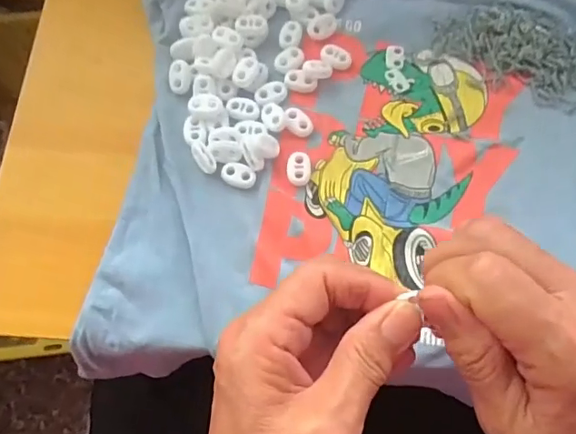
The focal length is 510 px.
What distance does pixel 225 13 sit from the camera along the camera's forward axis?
357mm

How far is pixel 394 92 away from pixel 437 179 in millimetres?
69

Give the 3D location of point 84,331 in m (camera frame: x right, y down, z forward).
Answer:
(-0.117, 0.066, 0.295)

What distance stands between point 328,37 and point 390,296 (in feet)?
0.719

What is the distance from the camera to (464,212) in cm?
32.0

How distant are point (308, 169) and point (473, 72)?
0.138 m

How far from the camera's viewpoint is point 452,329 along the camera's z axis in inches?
7.66

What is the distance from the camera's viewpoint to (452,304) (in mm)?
191

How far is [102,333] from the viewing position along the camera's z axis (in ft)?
0.969

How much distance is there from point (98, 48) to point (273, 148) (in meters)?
0.170

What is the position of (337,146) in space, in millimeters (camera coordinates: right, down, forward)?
(33, -46, 335)

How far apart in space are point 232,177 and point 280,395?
163mm

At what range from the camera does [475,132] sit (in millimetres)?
338

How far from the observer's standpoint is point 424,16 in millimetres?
362

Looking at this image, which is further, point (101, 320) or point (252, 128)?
point (252, 128)

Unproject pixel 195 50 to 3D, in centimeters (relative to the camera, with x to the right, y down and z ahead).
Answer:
(-6.2, -11.2, 34.1)

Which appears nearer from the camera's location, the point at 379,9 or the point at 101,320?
the point at 101,320

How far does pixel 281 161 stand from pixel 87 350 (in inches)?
6.43

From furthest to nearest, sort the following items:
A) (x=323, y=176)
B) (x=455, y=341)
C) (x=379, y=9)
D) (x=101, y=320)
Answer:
(x=379, y=9) > (x=323, y=176) > (x=101, y=320) > (x=455, y=341)

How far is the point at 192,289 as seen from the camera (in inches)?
11.87

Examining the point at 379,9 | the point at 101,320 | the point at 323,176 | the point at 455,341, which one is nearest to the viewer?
the point at 455,341

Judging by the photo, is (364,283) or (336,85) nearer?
(364,283)

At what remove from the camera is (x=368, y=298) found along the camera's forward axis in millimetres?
209
